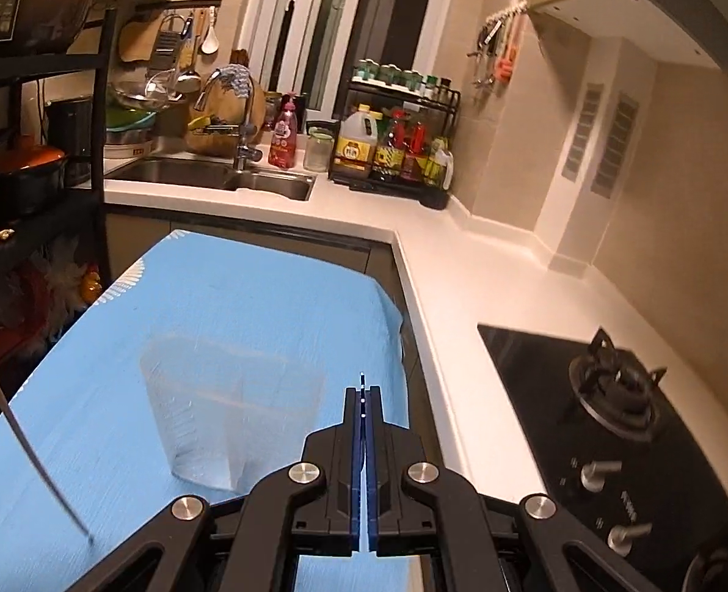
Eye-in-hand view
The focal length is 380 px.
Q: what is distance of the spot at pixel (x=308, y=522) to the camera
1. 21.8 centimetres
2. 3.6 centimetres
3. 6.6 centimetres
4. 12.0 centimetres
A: 3. 6.6 centimetres
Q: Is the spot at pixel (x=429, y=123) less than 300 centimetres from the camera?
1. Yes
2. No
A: 1. Yes
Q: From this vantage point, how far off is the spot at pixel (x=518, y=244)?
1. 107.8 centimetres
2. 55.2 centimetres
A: 1. 107.8 centimetres
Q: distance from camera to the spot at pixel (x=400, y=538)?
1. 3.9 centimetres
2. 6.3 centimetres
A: 2. 6.3 centimetres
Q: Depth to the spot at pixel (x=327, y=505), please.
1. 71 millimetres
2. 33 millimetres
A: 1. 71 millimetres
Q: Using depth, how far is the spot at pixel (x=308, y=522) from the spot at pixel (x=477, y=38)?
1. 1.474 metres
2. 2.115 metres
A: 1. 1.474 metres
